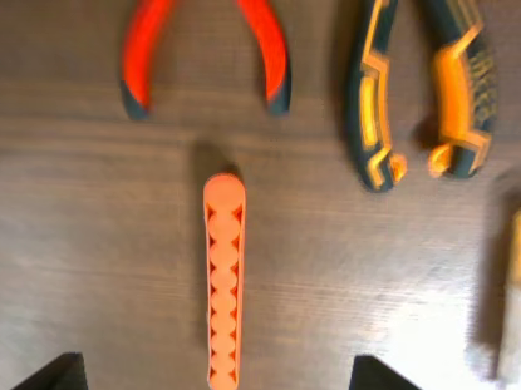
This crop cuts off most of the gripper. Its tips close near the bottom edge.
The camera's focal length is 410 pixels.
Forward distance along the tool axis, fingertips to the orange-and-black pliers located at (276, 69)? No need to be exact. 0.12 m.
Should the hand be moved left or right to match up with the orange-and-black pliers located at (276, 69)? Right.
